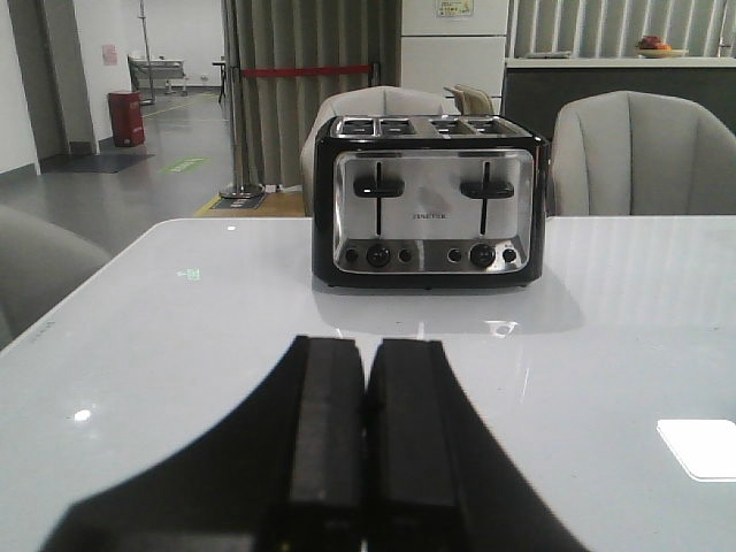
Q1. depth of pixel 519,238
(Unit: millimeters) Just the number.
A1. 630

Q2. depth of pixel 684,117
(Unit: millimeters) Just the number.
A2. 1368

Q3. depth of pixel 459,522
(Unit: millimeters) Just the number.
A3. 69

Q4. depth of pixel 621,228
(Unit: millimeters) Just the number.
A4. 884

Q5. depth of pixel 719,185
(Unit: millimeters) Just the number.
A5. 1324

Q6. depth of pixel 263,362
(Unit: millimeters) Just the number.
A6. 504

